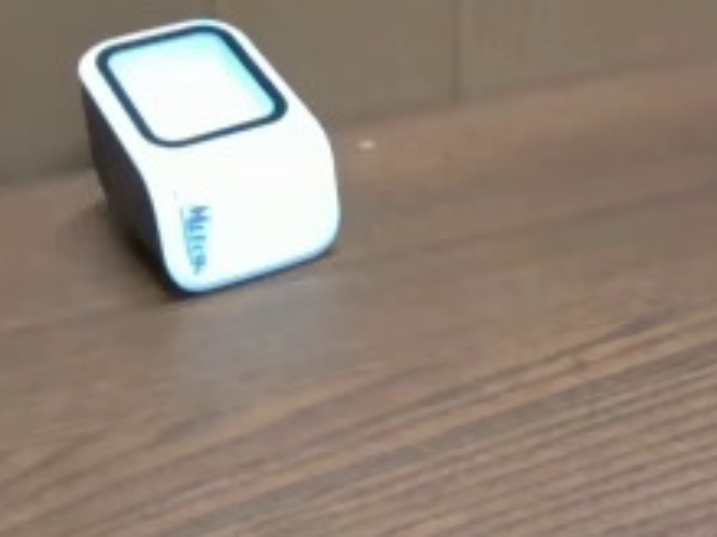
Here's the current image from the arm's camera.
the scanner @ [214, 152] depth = 18.5 in
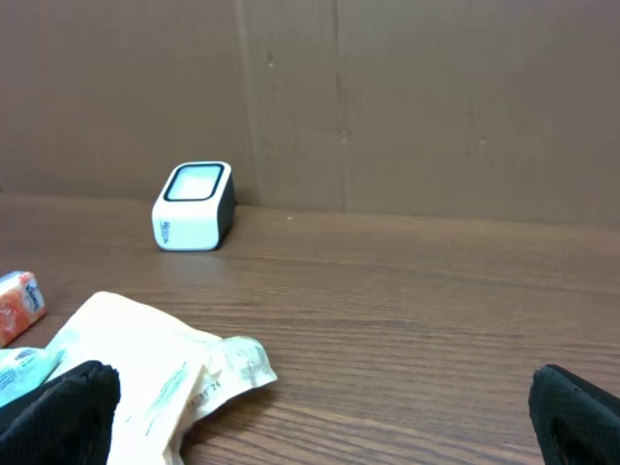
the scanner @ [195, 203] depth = 22.1 in
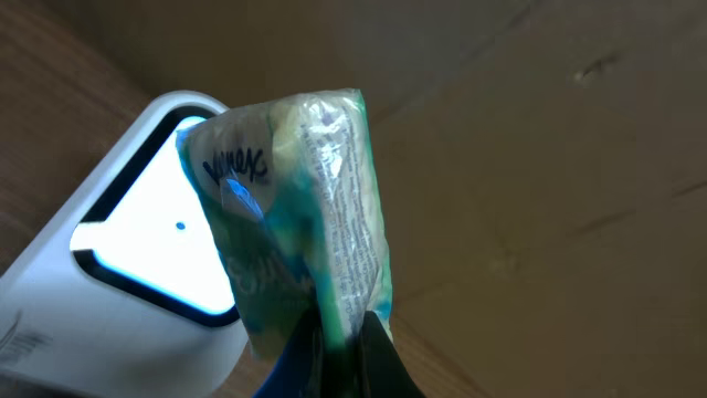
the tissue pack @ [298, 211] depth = 3.0 in
